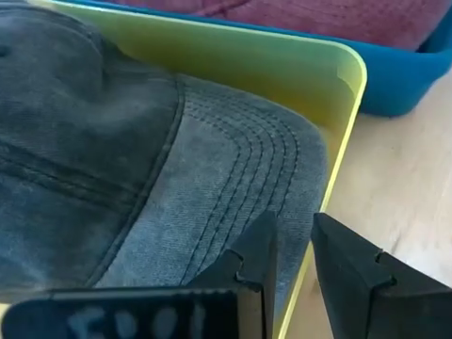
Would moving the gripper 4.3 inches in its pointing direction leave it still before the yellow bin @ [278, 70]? no
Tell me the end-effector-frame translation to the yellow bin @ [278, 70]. 0.3 inches to the left; 2.0 inches up; 2.7 inches forward
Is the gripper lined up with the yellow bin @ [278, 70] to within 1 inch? no
